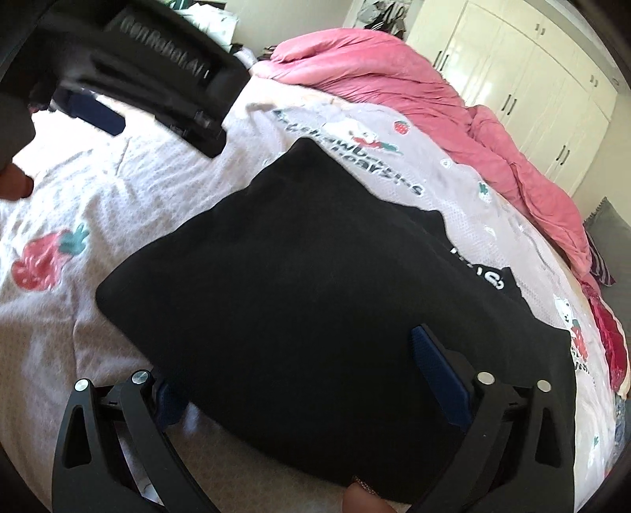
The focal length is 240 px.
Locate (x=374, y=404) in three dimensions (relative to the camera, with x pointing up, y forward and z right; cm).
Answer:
(-6.4, 9.0, 2.7)

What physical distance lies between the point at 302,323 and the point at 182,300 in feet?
0.18

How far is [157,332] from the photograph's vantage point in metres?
0.08

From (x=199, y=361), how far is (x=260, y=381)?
2.6 centimetres

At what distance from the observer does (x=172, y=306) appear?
0.295 ft

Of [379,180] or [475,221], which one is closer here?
[379,180]

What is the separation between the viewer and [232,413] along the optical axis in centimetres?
7.4

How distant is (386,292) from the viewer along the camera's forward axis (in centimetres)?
12.8

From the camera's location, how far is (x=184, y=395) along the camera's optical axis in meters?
0.07

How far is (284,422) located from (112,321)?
0.280 feet

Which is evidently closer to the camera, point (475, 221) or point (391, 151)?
point (475, 221)

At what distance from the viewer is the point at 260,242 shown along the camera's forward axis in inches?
5.05

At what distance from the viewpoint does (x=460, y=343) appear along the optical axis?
127 millimetres

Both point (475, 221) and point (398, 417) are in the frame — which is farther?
point (475, 221)

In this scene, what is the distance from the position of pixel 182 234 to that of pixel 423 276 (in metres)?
0.15

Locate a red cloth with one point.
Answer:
(611, 339)

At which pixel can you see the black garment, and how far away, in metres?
(316, 276), 0.121 metres

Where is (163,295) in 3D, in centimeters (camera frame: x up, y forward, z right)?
(-1.6, 9.1, -6.6)

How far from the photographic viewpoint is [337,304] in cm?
11.4
